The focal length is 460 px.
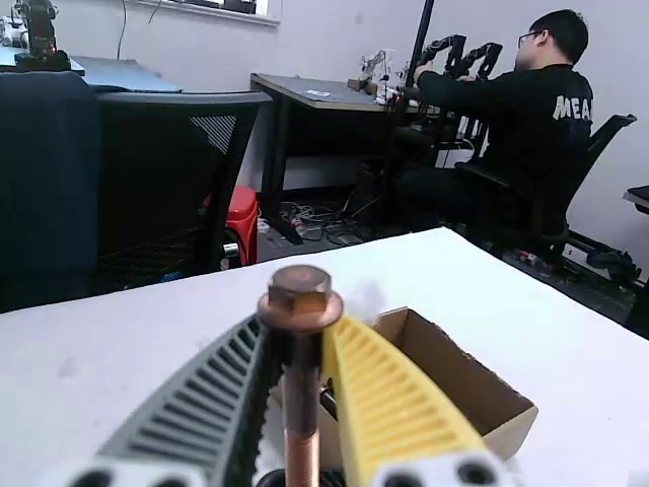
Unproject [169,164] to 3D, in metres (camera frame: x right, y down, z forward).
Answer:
(-0.212, -0.106, 0.624)

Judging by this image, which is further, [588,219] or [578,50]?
[588,219]

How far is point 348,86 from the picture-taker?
2.466 meters

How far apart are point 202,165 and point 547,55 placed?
1403 millimetres

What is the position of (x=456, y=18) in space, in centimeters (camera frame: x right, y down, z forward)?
(75.9, -129.6, 265.9)

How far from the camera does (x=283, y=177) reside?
2425mm

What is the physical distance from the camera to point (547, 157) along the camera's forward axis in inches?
63.52

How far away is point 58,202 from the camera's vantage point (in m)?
0.452

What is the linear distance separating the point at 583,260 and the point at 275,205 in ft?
5.407

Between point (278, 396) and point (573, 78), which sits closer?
point (278, 396)

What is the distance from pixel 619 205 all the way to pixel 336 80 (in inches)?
61.29

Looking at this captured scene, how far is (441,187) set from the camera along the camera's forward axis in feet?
5.904

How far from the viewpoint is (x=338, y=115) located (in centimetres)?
243.1

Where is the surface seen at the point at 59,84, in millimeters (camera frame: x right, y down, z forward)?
(-250, -148, 431)

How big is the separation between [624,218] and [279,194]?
171.9cm

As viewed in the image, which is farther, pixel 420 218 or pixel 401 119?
pixel 401 119

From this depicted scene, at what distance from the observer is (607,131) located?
5.568ft

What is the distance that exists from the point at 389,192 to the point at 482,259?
1535mm

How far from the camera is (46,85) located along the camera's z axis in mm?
422

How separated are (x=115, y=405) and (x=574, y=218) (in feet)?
8.321

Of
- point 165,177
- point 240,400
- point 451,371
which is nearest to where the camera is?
point 240,400

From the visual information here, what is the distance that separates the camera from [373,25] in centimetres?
247.0

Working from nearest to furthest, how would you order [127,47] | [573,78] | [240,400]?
[240,400], [573,78], [127,47]
